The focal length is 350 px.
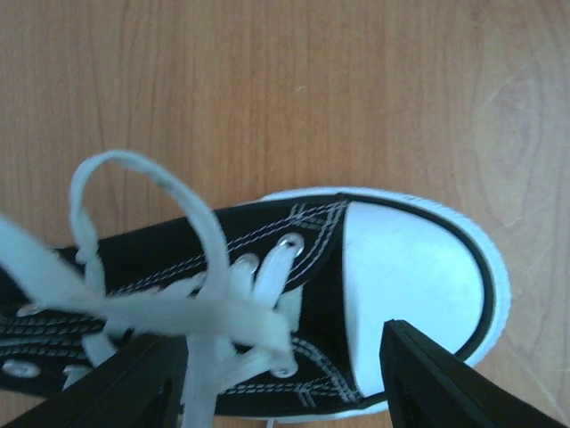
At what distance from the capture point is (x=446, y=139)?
0.491ft

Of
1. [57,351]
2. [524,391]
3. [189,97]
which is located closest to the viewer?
[57,351]

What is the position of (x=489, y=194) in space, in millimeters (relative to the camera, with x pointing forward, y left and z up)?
(146, -88, 9)

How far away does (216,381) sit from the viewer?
105 mm

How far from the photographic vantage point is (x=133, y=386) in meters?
0.062

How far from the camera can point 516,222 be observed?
0.143 m

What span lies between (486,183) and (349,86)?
73 mm

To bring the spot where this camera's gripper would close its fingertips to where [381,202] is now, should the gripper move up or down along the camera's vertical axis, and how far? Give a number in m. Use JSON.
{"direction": "up", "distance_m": 0.039}

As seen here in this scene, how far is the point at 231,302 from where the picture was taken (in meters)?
0.111

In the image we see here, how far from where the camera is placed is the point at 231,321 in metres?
0.107

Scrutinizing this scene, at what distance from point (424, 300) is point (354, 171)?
0.217 feet

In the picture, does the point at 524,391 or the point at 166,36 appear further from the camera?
the point at 166,36

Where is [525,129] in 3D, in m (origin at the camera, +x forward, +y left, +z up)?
(0.144, -0.102, 0.036)

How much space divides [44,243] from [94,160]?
53mm

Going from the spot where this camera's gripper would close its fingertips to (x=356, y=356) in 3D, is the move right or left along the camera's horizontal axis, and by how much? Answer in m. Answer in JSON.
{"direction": "right", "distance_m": 0.025}

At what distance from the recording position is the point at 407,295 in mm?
112

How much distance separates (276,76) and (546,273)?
14.4cm

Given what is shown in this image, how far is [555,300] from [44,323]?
184mm

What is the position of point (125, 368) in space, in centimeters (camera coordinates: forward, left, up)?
(6.6, 3.0, -2.9)

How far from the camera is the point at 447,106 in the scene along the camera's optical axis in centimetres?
15.0

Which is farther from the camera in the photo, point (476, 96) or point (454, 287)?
point (476, 96)

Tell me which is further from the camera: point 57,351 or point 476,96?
point 476,96

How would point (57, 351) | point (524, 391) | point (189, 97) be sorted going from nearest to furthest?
point (57, 351)
point (524, 391)
point (189, 97)

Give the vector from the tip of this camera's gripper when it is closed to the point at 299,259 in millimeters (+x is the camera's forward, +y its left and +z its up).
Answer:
(21, -5, 20)

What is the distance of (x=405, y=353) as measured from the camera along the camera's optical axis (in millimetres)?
73

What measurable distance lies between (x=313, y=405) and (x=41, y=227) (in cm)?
16.5

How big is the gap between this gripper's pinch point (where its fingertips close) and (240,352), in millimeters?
26
